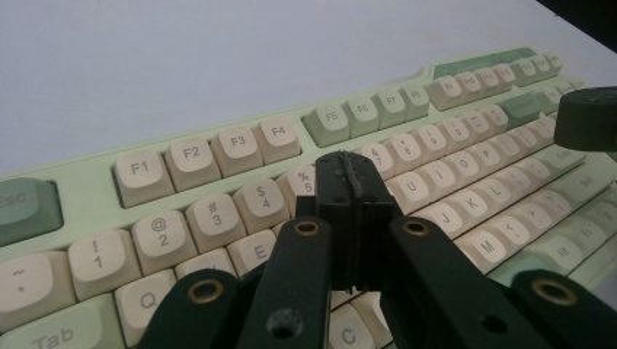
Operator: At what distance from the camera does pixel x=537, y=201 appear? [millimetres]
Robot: Roughly 160 mm
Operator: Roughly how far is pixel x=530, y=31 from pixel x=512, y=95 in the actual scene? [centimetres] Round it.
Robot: Roughly 23 cm
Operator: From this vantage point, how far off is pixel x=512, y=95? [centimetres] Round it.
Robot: Roughly 21 cm
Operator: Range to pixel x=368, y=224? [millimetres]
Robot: Roughly 77 mm
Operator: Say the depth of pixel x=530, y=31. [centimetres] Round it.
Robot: Roughly 37 cm
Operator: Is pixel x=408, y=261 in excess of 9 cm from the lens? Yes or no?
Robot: No
